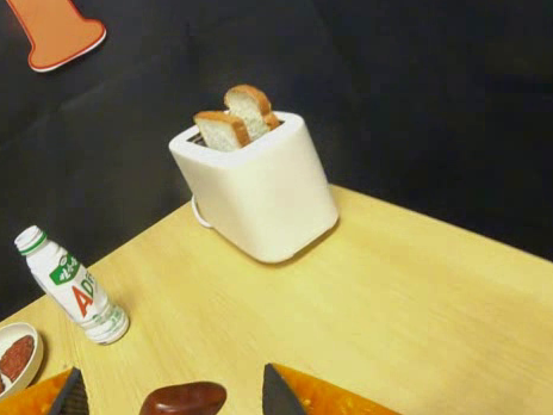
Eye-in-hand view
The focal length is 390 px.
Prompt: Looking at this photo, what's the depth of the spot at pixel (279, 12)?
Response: Looks like 73.0 centimetres.

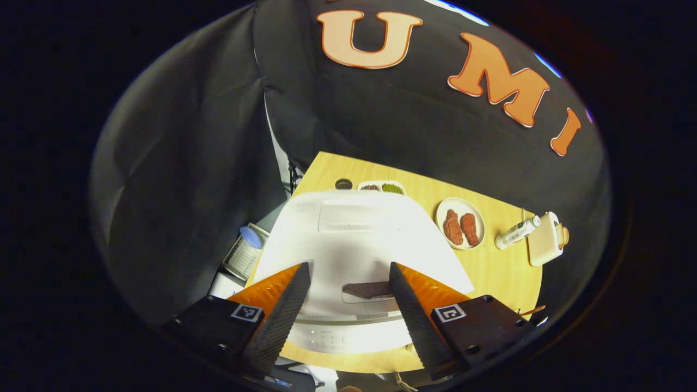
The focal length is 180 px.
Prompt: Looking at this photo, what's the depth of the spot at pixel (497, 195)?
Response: Looks like 53.8 centimetres.

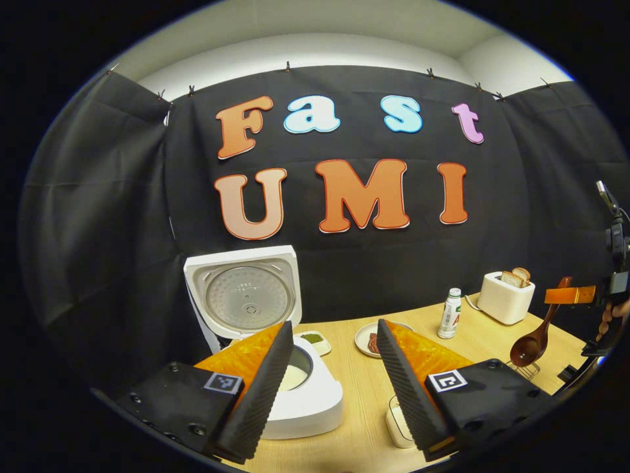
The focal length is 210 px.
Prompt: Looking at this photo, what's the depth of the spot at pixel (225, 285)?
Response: Looks like 40.9 centimetres.

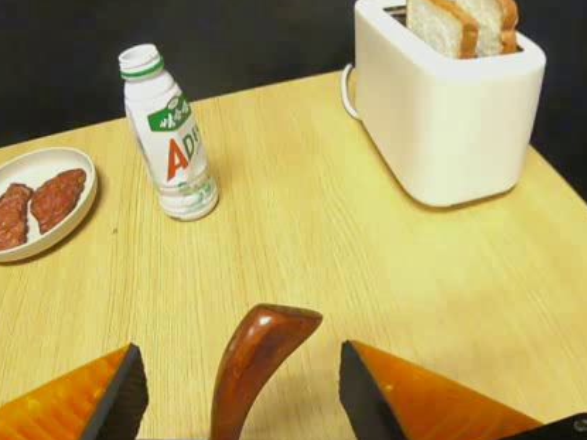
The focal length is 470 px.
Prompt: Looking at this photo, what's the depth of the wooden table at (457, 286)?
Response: Looks like 34.6 centimetres.

